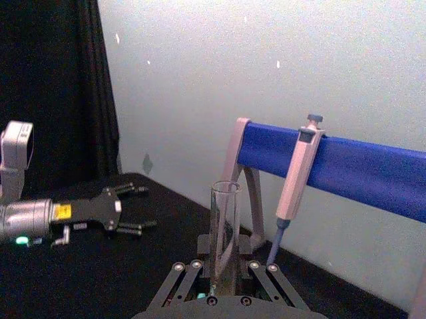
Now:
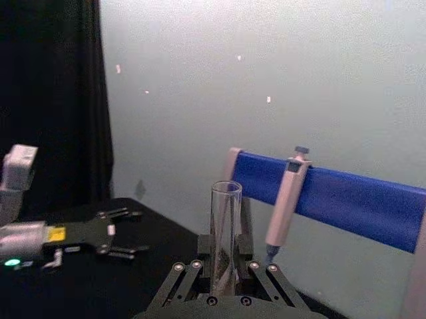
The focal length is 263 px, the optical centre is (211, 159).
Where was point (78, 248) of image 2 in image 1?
[85, 225]
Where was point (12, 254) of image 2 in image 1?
[20, 232]
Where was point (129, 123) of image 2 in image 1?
[132, 96]
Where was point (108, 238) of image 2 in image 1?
[115, 215]
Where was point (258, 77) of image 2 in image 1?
[267, 39]
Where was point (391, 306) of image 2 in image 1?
[405, 276]
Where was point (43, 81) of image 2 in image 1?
[41, 54]
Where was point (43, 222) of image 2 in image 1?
[48, 200]
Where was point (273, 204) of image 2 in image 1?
[283, 176]
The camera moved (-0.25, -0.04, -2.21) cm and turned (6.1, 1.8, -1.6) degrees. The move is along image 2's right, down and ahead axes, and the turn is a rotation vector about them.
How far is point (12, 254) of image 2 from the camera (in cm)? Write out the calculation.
Match in image 1: (20, 232)
Lens distortion: small
Corrected for the turn = (20, 232) rotated by (-6.1, -1.8, 1.6) degrees = (-3, 260)
Parallax in x = -3 - 12 = -15 px
Pixels from centre = -3 - 211 = -214 px
Depth = (focal length · move right - pixels from centre · move ahead) / parallax = (263 · (-0.25) - (-214) · (-2.21)) / (-15) = (-65.75 - 472.94) / (-15) = -538.69 / (-15) = 35.9 cm
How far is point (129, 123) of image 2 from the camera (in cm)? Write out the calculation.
Match in image 1: (132, 96)
Lens distortion: small
Corrected for the turn = (132, 96) rotated by (-6.1, -1.8, 1.6) degrees = (126, 122)
Parallax in x = 126 - 129 = -3 px, too small to triangulate
Estimated depth ≈ 90.5 cm
